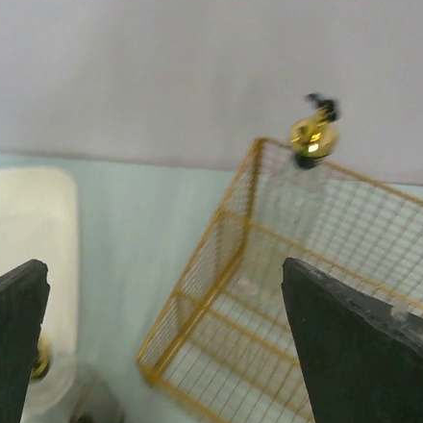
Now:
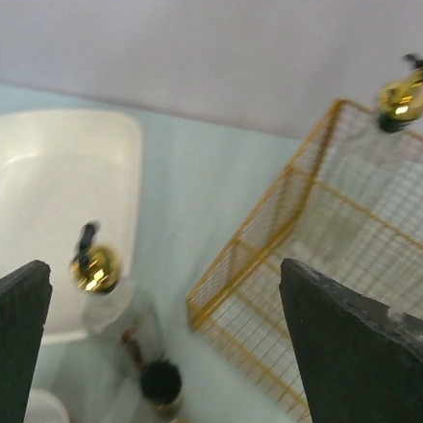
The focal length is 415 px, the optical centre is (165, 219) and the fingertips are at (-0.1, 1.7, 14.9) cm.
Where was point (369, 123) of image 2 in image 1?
[289, 159]
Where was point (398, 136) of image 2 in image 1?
[317, 170]
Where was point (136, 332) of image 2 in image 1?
[84, 407]
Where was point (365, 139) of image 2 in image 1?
[289, 174]
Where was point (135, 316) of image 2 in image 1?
[81, 391]
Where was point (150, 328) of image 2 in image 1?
[101, 396]
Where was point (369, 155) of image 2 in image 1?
[295, 189]
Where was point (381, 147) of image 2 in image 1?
[303, 181]
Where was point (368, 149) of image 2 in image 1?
[293, 183]
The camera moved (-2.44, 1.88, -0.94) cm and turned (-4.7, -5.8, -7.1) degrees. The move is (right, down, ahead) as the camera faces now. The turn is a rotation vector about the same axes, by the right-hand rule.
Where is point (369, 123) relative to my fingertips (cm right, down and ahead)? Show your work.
Match in image 1: (289, 159)
Lens distortion: too large to triangulate
Estimated depth ≈ 33.0 cm
Right of the camera = (x - centre x) × depth / focal length = (369 - 165) × 33.0 / 415 = 16.2 cm
Down from the camera = (y - centre y) × depth / focal length = (123 - 219) × 33.0 / 415 = -7.6 cm
Offset = (right, down, depth) - fingertips = (16.2, -7.6, 33.0) - (-0.1, 1.7, 14.9) = (16.3, -9.3, 18.1) cm
If I closed now, would that point be between the fingertips? no
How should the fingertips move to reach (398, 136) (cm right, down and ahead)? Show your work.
Match in image 1: (317, 170)
Lens distortion: small, but there's too little parallax to triangulate reliably
Estimated depth ≈ 32.6 cm
Right of the camera ≈ 18.5 cm
Down from the camera ≈ -6.5 cm
Offset = (right, down, depth) - fingertips = (18.5, -6.5, 32.6) - (-0.1, 1.7, 14.9) = (18.6, -8.2, 17.7) cm
If I closed now, would that point be between the fingertips? no
